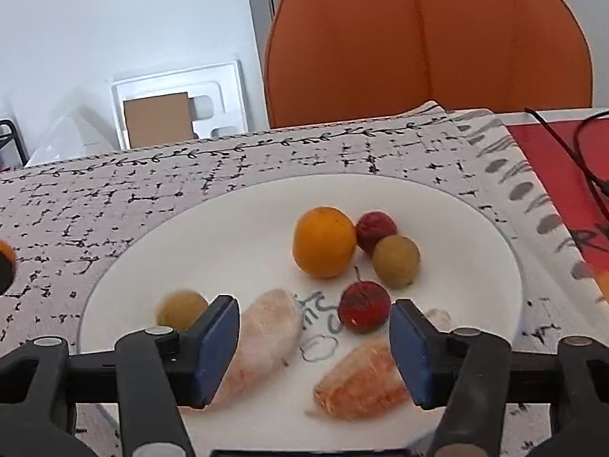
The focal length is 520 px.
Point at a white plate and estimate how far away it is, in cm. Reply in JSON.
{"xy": [233, 241], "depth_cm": 30.1}
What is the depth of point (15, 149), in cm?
179.9
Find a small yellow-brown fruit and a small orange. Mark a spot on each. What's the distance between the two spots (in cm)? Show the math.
Small yellow-brown fruit: at (394, 257), depth ≈ 25.8 cm
Small orange: at (325, 241), depth ≈ 26.7 cm
Gap in the image plane ≈ 3.6 cm
Depth gap = 26.7 − 25.8 = 0.9 cm
Total distance = √(gap in the image plane² + depth gap²) = √(3.6² + 0.9²) = 3.7 cm
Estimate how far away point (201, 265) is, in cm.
28.8
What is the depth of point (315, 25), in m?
0.68
